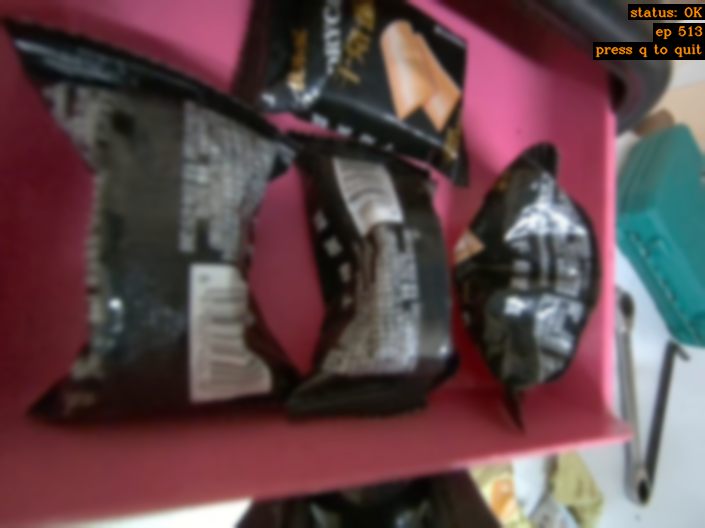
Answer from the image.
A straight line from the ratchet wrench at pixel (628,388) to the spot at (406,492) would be 43.8 cm long.
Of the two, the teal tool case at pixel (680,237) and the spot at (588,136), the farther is the teal tool case at pixel (680,237).
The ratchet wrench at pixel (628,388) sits 33.9 cm from the camera.
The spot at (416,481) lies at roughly 6.7 cm from the camera.
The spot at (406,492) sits 6.2 cm from the camera.
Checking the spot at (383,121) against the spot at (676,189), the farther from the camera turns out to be the spot at (676,189).
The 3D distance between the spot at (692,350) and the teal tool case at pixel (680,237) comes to 20.6 cm.
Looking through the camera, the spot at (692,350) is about 41.2 cm away.
